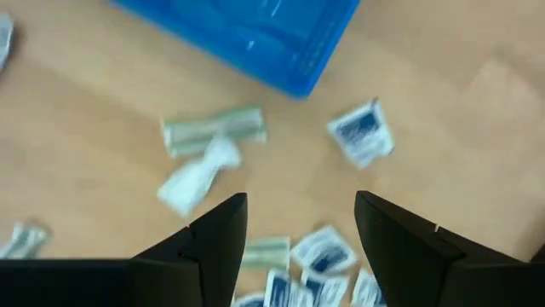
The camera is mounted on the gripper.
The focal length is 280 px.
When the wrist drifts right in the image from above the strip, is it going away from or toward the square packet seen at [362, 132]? toward
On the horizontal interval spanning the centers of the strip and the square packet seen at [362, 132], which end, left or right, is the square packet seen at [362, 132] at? right
